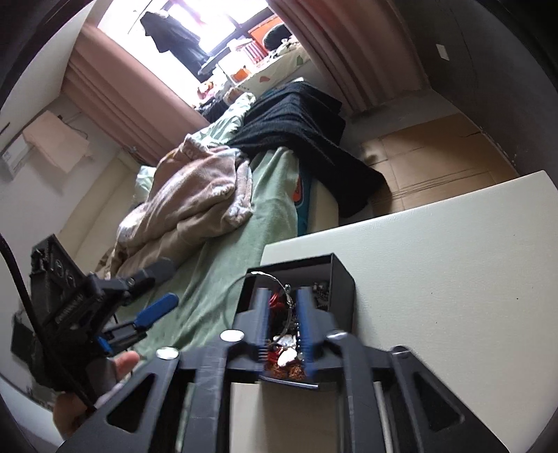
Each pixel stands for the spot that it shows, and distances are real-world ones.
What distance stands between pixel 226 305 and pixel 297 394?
7.16 inches

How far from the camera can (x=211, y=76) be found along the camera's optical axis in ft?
5.691

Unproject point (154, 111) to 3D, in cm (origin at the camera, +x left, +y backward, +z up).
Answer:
(107.5, -133.7, 108.3)

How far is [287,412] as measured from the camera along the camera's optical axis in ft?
0.536

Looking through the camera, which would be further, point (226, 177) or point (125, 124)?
point (125, 124)

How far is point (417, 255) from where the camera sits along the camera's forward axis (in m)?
0.181

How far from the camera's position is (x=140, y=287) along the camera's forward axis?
128mm

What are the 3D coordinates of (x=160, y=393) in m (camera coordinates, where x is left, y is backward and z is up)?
(0.038, -0.046, -0.048)

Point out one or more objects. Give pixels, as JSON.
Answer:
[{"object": "thin silver bangle", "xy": [275, 280]}]

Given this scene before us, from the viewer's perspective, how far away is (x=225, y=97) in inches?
52.84

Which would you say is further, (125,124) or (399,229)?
(125,124)

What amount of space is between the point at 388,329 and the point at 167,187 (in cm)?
57.4

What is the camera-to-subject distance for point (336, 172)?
0.648m

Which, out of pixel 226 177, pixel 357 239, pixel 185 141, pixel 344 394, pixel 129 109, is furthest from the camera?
pixel 129 109

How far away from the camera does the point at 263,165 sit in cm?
53.5

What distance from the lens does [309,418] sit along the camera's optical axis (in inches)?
5.85

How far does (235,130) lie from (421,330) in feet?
3.344

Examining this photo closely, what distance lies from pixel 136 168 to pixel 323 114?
2010mm
